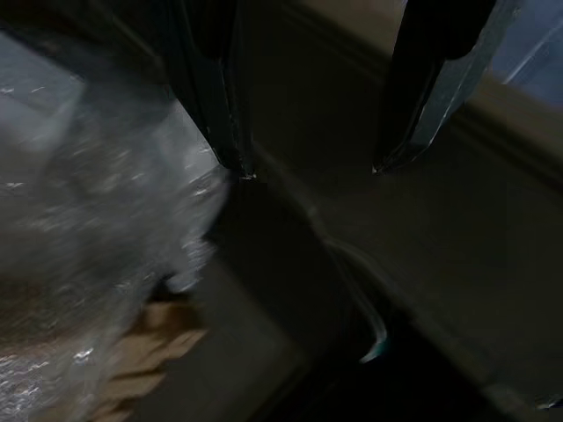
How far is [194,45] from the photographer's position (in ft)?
0.214

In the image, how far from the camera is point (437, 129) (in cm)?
7.9

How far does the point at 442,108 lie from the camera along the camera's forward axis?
0.073 meters

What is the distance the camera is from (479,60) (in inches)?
2.64

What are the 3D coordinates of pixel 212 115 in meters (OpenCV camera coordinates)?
(-0.016, -0.023, 0.079)

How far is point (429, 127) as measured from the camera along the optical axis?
3.09 inches

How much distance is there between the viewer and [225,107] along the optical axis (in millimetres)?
76

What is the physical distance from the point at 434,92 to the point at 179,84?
0.054 meters

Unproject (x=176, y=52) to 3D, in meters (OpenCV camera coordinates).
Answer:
(-0.021, -0.032, 0.067)

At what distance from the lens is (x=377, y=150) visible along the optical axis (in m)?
0.105

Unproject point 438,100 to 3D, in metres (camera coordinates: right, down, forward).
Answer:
(0.033, -0.025, 0.073)

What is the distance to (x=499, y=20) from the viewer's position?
0.217 feet

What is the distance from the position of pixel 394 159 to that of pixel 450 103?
0.089ft

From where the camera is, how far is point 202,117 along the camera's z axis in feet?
0.261
